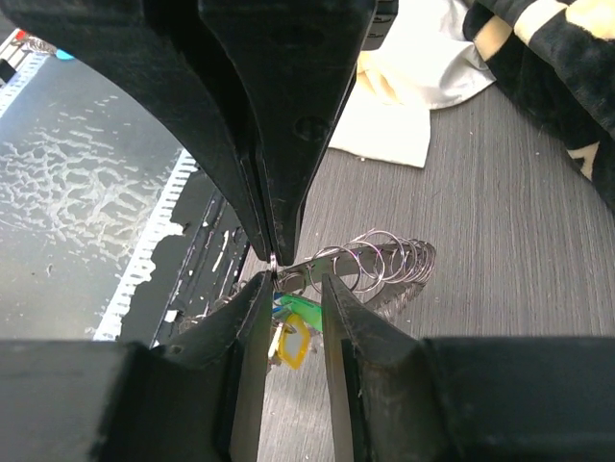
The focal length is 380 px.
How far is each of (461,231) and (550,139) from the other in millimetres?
160

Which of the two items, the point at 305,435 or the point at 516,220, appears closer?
the point at 305,435

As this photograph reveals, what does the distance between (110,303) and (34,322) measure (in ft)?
0.284

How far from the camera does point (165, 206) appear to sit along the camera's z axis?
0.450 meters

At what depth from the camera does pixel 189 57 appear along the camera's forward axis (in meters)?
0.064

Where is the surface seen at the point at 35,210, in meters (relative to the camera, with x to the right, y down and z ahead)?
(-0.343, -0.032, 0.479)

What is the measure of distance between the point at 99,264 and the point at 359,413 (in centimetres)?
43.6

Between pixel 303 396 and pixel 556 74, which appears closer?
pixel 303 396

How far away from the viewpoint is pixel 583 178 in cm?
38.9

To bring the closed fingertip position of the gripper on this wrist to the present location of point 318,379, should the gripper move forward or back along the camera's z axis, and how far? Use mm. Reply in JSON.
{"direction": "forward", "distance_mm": 186}

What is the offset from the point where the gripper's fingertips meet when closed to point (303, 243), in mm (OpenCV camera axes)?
(3, -10, 253)

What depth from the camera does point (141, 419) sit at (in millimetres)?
37

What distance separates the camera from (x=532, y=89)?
0.395 meters

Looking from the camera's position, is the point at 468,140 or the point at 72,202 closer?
the point at 468,140

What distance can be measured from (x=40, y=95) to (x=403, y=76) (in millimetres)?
557

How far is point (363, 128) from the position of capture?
1.492 feet

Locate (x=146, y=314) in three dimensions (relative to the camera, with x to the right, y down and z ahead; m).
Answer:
(-0.160, 0.081, 0.387)

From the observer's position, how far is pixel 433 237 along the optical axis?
15.11 inches

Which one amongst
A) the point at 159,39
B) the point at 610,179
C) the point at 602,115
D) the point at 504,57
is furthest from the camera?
the point at 504,57

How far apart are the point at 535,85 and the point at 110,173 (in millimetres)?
509

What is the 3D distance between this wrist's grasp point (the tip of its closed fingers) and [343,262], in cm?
2.5

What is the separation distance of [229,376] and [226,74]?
59mm

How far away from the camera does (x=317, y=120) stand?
0.267 feet

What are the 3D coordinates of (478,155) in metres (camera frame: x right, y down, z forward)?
(0.198, -0.090, 0.423)

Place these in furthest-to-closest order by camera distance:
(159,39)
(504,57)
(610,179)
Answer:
(504,57) → (610,179) → (159,39)

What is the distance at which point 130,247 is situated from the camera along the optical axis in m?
0.429

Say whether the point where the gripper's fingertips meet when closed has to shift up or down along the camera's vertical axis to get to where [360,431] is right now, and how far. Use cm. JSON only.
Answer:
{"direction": "down", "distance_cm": 1.6}
